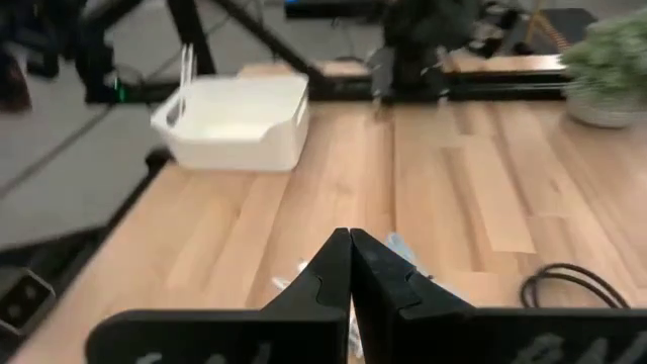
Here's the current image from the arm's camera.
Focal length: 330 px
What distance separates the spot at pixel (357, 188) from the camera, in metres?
0.410 metres

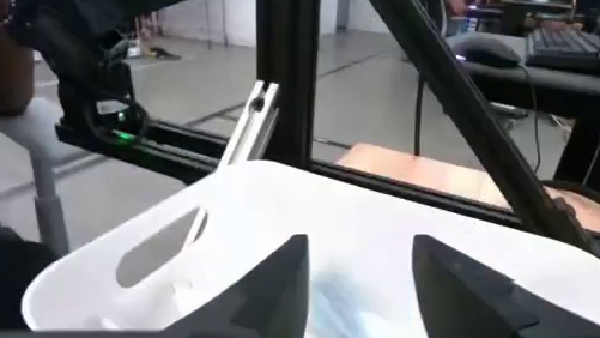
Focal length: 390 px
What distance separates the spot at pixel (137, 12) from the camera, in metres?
0.387 metres

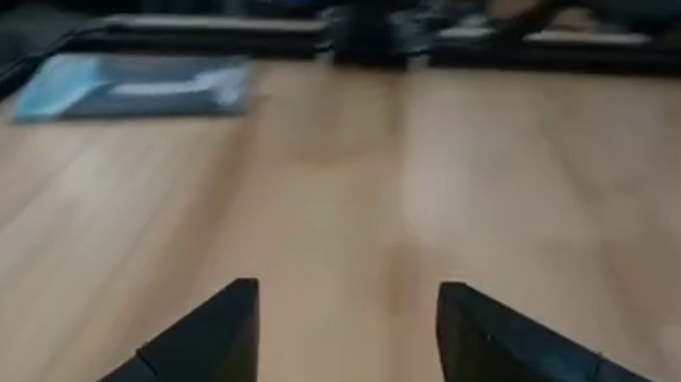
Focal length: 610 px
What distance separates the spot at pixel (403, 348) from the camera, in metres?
0.317 metres

